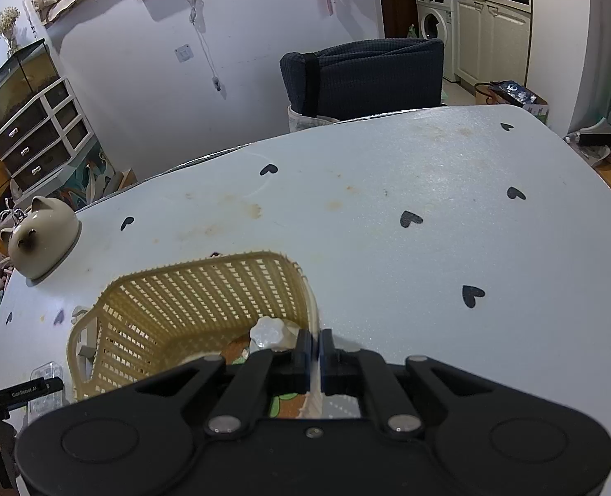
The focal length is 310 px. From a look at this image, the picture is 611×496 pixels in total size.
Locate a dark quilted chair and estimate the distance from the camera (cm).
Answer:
[364,78], 57.5 cm

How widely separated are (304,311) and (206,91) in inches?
39.34

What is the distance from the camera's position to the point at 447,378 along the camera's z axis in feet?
0.222

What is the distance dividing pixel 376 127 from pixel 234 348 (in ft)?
1.310

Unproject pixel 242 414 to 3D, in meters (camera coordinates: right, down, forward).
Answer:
(-0.013, 0.034, 0.055)

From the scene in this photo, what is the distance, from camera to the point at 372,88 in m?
0.593

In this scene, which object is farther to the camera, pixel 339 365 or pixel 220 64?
pixel 220 64

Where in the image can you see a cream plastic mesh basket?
(195, 300)

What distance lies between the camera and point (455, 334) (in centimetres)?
24.0

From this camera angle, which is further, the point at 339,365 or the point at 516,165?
the point at 516,165

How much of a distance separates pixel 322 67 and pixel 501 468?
665 millimetres

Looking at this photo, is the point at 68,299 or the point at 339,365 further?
the point at 68,299

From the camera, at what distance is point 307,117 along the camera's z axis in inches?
25.09

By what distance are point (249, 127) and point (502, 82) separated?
142.4 cm

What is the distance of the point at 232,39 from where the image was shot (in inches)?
32.27

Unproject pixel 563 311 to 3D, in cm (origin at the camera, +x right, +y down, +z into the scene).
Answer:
(25.5, 6.0, 22.0)

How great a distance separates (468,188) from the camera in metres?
0.347

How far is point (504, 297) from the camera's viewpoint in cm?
24.9

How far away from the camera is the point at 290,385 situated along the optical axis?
86 mm
